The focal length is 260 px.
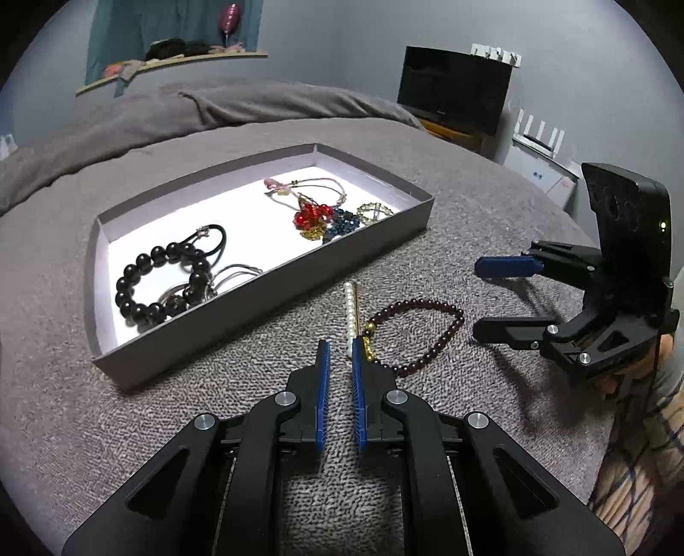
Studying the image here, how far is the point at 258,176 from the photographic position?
0.294m

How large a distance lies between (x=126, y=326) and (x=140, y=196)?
0.491 feet

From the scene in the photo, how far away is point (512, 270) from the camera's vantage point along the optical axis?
0.185 meters

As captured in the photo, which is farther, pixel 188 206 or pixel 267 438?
pixel 188 206

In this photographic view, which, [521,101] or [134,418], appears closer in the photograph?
[134,418]

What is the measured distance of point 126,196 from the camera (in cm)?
26.9

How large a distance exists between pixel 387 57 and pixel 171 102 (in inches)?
71.30

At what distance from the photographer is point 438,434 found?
6.1 cm

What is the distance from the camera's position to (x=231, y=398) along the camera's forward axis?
11.5 centimetres

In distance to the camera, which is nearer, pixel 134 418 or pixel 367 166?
pixel 134 418

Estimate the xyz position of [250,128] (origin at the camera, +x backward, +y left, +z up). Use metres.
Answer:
(-0.528, 0.221, 0.372)

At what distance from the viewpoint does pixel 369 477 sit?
0.306 ft

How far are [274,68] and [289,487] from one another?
2.561m

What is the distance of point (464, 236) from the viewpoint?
0.254 m

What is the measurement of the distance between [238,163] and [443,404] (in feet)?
0.997

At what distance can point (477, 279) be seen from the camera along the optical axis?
0.203 meters

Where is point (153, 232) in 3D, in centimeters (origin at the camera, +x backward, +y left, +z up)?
(-21.0, 18.9, 5.0)

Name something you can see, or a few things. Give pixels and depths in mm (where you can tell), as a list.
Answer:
- dark red bead bracelet [428, 338]
- grey tray [257, 300]: 144 mm
- pearl hairpin [351, 312]: 164 mm
- black bead bracelet [141, 274]
- bed [128, 428]
